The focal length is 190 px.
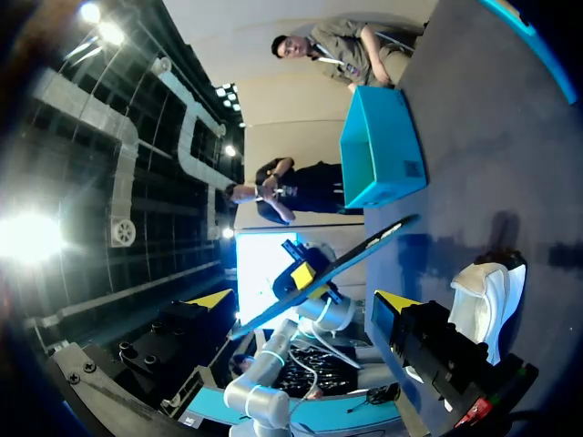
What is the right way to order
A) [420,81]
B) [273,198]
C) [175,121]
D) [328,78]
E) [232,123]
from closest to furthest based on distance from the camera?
[420,81], [273,198], [328,78], [175,121], [232,123]

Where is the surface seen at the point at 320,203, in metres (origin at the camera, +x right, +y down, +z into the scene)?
(0.130, -0.173, 1.606)

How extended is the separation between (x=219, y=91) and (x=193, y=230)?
3.862 metres

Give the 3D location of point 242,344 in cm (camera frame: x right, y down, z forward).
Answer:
(-177.2, 345.4, 450.8)

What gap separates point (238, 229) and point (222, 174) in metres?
4.086

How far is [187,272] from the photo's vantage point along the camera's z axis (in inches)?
165.93

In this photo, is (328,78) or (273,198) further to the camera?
(328,78)

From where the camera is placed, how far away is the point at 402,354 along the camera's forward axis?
0.225 feet

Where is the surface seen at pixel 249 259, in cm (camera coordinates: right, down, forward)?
(-58.7, 38.0, 195.0)

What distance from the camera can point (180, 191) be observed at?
13.107ft

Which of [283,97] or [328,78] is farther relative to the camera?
[283,97]

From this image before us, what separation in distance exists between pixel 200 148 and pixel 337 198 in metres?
4.742

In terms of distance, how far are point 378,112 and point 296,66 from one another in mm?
1401

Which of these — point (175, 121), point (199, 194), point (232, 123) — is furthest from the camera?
point (232, 123)

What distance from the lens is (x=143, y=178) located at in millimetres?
2827

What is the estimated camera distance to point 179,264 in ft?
13.060

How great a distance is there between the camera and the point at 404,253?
1.751 ft

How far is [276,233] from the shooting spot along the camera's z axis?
200.7 cm

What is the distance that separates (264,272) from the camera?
1926 millimetres

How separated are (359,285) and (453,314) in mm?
2193

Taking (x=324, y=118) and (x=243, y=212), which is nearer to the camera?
(x=243, y=212)

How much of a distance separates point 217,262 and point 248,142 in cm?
438.5

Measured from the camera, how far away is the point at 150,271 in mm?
3062
